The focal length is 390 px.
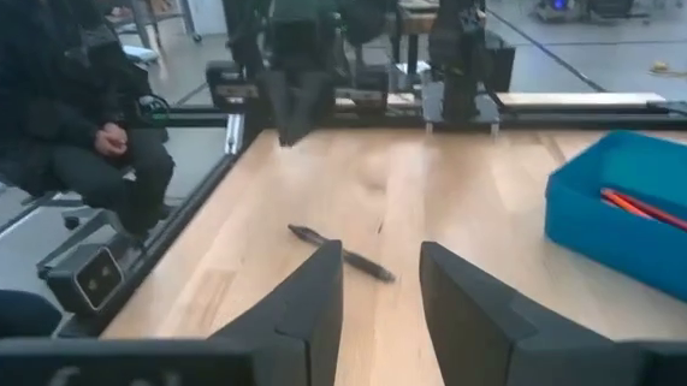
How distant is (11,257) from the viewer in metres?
1.763

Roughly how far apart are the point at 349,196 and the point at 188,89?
10.627 ft

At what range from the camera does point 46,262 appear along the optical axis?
5.630ft

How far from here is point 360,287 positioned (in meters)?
0.365

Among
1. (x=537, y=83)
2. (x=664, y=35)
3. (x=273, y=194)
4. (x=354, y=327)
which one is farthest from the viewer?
(x=664, y=35)

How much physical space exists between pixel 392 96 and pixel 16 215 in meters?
2.269

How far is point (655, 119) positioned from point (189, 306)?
725 mm

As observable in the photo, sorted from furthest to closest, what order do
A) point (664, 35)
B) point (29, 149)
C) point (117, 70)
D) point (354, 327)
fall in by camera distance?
point (664, 35)
point (29, 149)
point (117, 70)
point (354, 327)

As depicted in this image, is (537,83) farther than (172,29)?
No

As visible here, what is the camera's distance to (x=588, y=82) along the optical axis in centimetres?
311.6

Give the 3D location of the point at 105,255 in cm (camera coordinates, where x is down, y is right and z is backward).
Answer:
(5.7, -21.6, -35.4)

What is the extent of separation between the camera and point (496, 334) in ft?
0.211

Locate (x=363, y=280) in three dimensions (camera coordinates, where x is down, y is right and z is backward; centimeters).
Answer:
(8.5, 2.0, -37.4)

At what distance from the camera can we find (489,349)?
67 mm

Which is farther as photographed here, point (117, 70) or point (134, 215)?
point (134, 215)

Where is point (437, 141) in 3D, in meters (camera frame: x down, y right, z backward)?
(-0.084, 0.153, -0.634)

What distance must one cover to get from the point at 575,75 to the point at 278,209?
3676mm

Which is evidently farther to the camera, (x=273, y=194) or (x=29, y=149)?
(x=29, y=149)

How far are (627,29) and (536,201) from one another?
535.1 cm

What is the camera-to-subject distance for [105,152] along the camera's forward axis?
4.497ft

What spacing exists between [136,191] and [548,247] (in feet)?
4.784

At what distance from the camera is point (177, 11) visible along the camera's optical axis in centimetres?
494.4

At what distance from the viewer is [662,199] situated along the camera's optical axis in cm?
45.3
